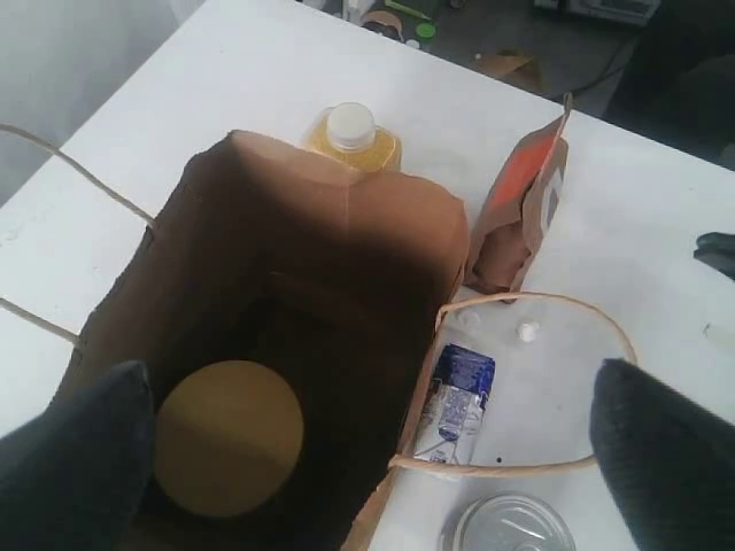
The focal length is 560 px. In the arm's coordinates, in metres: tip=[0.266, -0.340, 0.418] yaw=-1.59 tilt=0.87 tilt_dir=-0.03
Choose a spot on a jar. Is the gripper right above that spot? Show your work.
Jar: pixel (227, 436)
Going straight down, the gripper lands at: (365, 487)
Error right in the picture ≈ -0.083 m
Error up in the picture ≈ 0.039 m
Picture right, in the arm's axes = (cos(yaw), sin(yaw)) = (cos(-1.59), sin(-1.59)) = (-0.019, -1.000)
Picture up, in the arm's axes = (-sin(yaw), cos(yaw)) = (1.000, -0.019)
Move = error right × picture right + error up × picture up = -0.083 × (-0.019, -1.000) + 0.039 × (1.000, -0.019) = (0.041, 0.082) m
New position = tip + move = (0.266, -0.340) + (0.041, 0.082) = (0.307, -0.258) m
Distance to move = √(0.041² + 0.082²) = 0.092 m
Lined up (within 0.02 m)? 0.092 ≥ 0.02, so no
